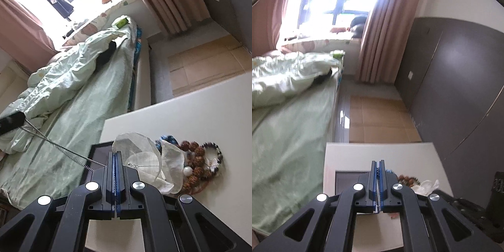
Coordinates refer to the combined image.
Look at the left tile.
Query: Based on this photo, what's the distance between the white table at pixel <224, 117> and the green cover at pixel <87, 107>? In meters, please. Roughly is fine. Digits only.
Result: 0.50
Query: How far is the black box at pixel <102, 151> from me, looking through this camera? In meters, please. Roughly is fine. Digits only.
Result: 0.34
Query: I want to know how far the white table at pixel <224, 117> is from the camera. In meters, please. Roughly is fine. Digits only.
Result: 0.25
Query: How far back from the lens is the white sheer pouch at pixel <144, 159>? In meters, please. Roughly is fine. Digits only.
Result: 0.15
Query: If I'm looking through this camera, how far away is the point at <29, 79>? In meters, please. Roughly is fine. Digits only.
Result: 1.45
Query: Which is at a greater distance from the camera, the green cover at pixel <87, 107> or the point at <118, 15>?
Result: point at <118, 15>
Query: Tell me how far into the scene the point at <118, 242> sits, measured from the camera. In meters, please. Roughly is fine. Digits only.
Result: 0.23
